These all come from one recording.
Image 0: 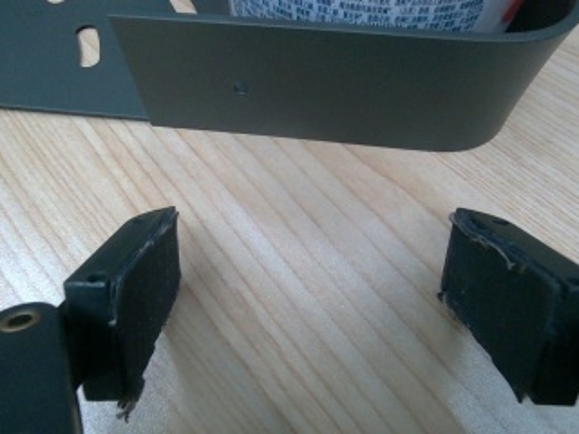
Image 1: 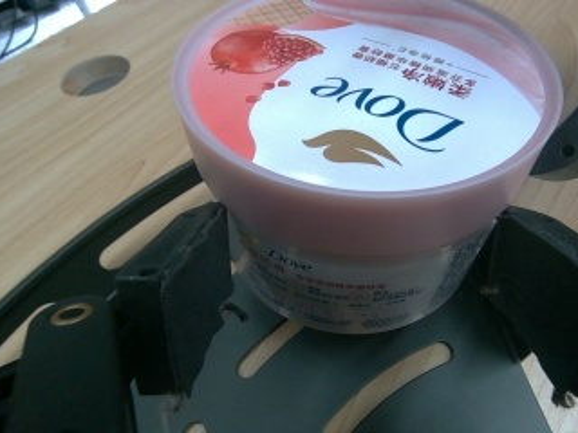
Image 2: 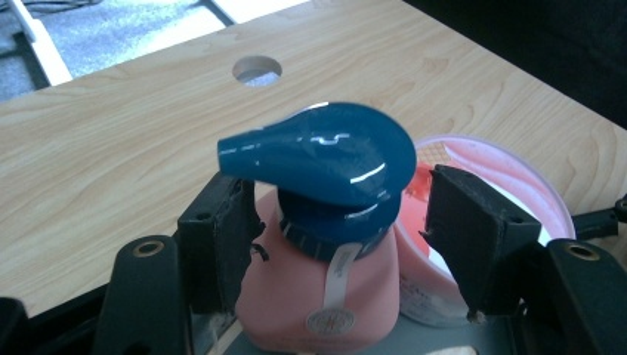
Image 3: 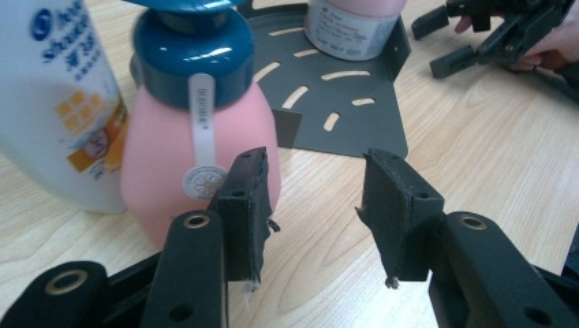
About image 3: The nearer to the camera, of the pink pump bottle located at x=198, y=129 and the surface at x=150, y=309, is the surface at x=150, y=309.
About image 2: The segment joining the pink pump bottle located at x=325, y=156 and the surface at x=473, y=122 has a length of 28.4 cm.
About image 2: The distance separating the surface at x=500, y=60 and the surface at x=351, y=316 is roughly 38.0 cm.
